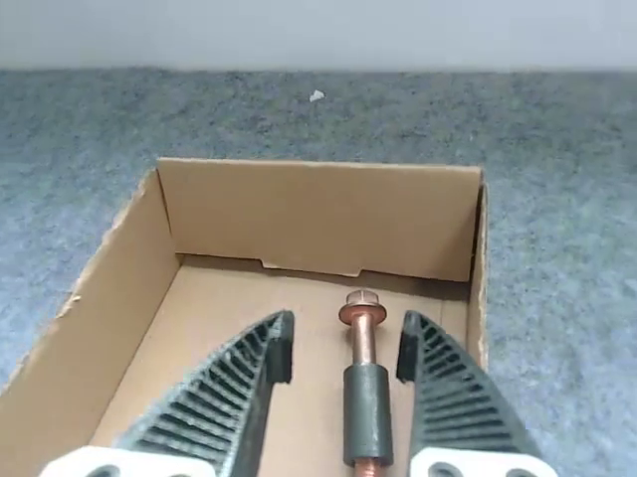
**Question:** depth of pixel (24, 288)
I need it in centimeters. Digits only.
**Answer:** 25.0

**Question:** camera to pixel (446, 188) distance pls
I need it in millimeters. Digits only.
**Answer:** 181

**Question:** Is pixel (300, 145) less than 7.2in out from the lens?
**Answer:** no

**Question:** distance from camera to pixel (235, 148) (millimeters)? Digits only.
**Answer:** 299

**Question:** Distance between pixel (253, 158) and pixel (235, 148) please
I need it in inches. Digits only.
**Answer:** 0.7

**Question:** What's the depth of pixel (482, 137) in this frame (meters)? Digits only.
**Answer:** 0.269

